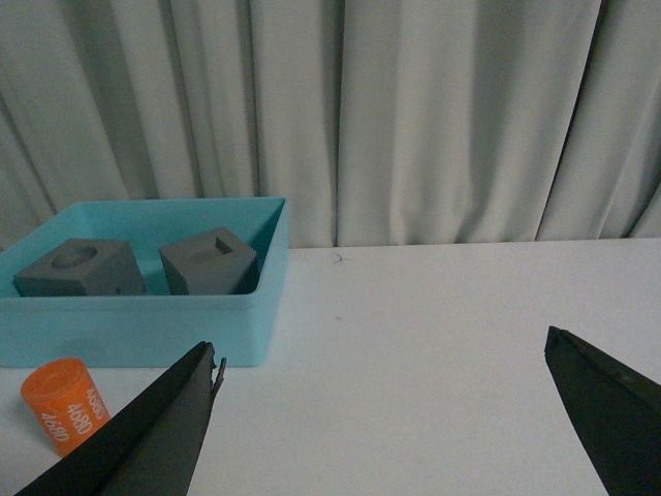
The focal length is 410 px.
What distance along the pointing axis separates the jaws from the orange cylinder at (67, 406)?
In the gripper's forward direction, the gap from the tips to the orange cylinder at (67, 406) measures 14.8 cm.
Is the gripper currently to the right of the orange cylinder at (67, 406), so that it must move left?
yes
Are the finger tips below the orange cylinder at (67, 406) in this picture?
No.
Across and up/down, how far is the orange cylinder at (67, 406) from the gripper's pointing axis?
The in-plane displacement from the gripper axis to the orange cylinder at (67, 406) amounts to 22.4 cm to the left and 20.5 cm down.
